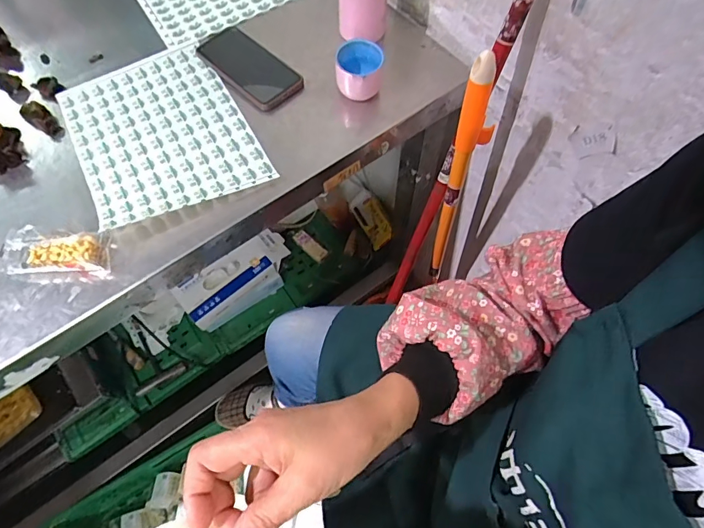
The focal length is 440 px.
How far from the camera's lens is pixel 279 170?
547 mm

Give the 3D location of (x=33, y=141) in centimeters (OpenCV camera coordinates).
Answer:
(-42.9, -16.4, 58.6)

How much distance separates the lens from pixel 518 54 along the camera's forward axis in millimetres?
534

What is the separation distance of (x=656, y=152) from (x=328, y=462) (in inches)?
18.71

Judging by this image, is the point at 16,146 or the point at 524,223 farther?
the point at 524,223

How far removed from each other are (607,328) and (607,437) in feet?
0.219

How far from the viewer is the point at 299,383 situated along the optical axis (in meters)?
0.596

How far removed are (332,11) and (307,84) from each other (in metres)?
0.149

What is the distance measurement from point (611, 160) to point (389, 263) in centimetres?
62.4

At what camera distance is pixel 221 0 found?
2.265 ft

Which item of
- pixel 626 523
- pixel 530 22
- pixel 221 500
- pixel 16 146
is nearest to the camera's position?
pixel 626 523

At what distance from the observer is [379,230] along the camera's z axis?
3.619ft

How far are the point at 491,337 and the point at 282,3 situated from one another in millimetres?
610

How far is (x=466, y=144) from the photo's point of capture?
529 mm

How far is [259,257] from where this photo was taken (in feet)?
3.288

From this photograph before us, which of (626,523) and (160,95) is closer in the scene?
(626,523)

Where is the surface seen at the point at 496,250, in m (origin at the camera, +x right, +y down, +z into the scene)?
(0.136, -0.013, 0.411)

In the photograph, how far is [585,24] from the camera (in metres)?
0.461

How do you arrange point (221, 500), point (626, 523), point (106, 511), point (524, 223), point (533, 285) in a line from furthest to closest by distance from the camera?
point (106, 511) > point (524, 223) > point (533, 285) > point (221, 500) > point (626, 523)

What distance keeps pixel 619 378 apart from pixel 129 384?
3.343ft

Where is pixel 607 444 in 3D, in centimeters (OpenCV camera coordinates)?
(15.0, 10.6, 25.6)

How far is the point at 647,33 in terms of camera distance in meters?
0.420

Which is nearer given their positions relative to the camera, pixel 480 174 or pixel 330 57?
pixel 330 57
